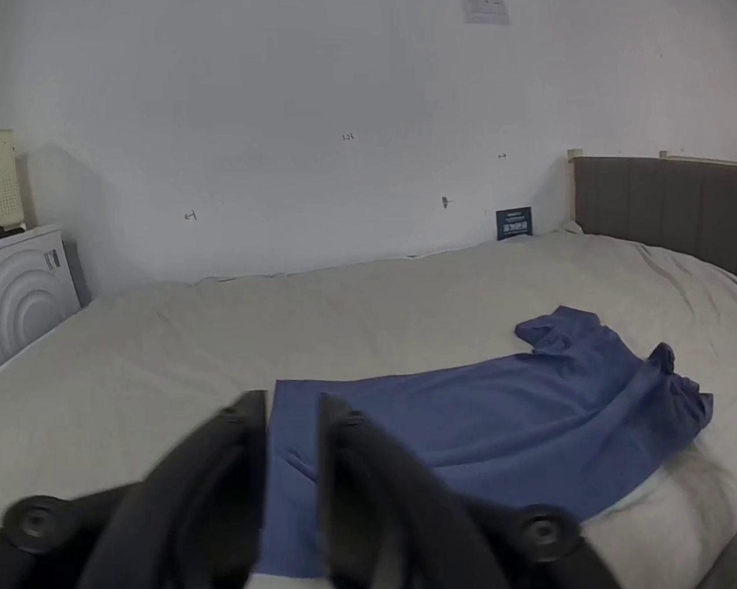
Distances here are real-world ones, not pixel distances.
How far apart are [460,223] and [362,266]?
0.44 metres

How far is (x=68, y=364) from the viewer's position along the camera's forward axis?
53.6 centimetres

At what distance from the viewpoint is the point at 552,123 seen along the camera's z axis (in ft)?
3.81

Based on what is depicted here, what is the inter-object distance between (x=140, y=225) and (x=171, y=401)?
37.88 inches

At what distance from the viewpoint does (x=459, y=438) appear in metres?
0.40

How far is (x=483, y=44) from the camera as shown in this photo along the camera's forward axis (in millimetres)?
1015

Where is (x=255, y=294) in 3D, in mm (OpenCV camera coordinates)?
(-339, 5, 948)

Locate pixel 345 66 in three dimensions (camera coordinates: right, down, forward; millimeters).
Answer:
(-47, -813, 988)

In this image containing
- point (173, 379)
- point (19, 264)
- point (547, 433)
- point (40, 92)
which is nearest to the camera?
point (547, 433)

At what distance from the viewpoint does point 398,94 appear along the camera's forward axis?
41.45 inches

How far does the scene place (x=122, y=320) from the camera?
772 mm

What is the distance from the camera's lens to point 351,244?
1219mm

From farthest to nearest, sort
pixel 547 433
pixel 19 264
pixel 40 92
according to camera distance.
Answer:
1. pixel 40 92
2. pixel 19 264
3. pixel 547 433

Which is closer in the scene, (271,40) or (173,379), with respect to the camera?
(173,379)

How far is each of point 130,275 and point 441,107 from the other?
144.9cm

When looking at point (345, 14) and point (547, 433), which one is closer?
point (547, 433)

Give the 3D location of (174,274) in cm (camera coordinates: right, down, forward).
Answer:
(-77.9, -6.8, 116.6)

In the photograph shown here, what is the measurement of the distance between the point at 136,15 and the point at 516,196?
1751 mm

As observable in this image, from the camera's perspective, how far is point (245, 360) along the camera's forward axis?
59.9cm

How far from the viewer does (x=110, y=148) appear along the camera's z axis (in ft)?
3.09

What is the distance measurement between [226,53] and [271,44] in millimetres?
178

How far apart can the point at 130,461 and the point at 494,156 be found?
1410 mm

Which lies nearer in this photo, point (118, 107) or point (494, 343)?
point (494, 343)
